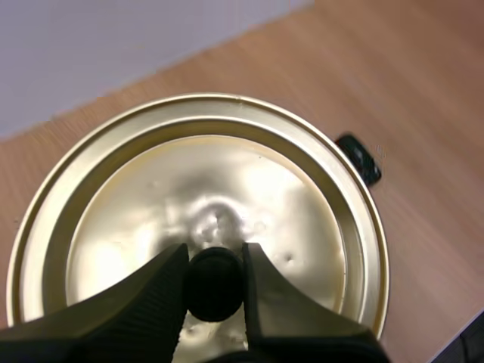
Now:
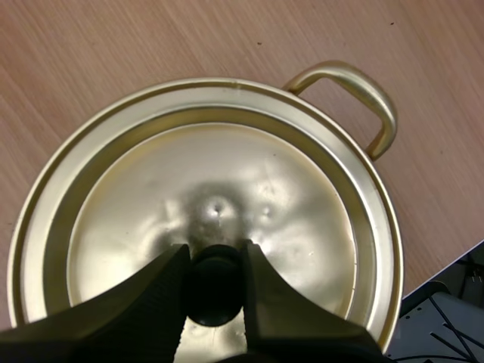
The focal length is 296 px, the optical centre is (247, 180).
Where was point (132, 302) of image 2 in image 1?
on the gripper
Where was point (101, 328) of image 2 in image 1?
on the gripper
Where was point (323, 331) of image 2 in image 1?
on the gripper
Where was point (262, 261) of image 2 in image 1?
on the gripper
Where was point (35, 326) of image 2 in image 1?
on the gripper
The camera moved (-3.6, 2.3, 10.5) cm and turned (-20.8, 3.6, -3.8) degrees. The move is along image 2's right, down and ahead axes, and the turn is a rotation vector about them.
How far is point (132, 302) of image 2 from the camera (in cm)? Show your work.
Same point in image 1: it moves with the camera, so can't triangulate
Depth by eye ≈ 7.3 cm
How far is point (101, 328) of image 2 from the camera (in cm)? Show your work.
Same point in image 1: it moves with the camera, so can't triangulate
Depth by eye ≈ 5.9 cm
